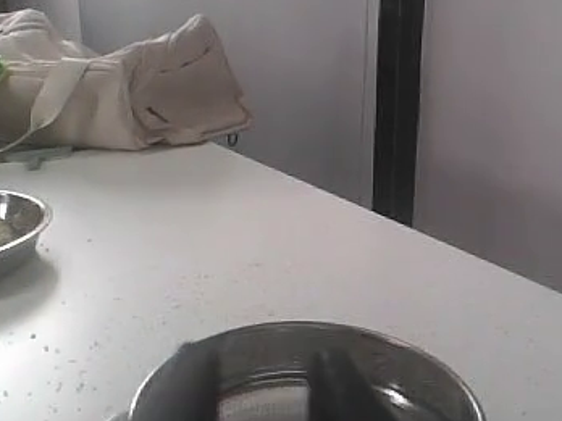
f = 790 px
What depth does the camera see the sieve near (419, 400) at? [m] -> I'd estimate 0.551m.
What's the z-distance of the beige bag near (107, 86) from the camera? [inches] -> That's 48.1in.
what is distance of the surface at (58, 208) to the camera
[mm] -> 996mm from the camera.
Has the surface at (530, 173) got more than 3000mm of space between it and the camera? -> no
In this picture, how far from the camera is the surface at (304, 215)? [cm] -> I'd estimate 97.1cm.
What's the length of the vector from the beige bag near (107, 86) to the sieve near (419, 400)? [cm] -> My estimate is 82.8cm.
